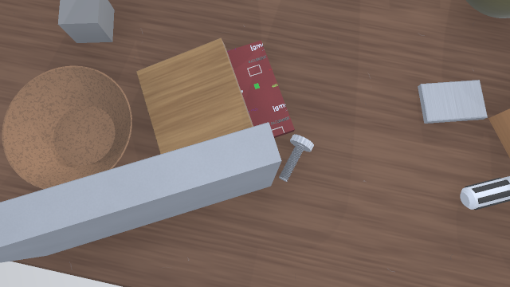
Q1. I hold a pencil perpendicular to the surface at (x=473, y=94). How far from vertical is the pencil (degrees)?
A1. about 0 deg

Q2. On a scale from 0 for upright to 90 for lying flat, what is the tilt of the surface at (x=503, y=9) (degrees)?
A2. about 17 deg

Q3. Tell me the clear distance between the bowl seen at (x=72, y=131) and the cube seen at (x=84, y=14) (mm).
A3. about 37 millimetres

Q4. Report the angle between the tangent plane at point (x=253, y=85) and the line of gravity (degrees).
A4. about 90 deg

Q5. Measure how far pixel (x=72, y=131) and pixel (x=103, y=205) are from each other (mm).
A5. about 160 millimetres

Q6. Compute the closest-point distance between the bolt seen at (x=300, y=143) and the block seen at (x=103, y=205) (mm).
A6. about 8 millimetres

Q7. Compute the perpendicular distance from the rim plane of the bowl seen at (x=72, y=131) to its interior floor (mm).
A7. about 29 millimetres

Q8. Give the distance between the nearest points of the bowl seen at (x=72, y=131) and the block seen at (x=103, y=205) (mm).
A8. about 16 millimetres

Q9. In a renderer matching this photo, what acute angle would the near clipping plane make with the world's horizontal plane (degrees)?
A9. about 12 deg

